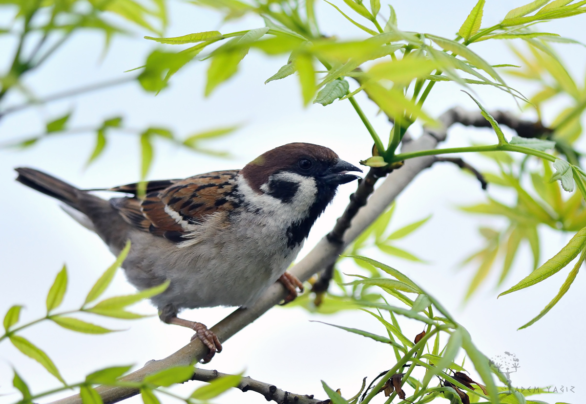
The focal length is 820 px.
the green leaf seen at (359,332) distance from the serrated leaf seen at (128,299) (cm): 9
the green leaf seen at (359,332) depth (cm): 31
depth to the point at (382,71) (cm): 26
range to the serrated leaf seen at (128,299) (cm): 29
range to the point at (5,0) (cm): 26
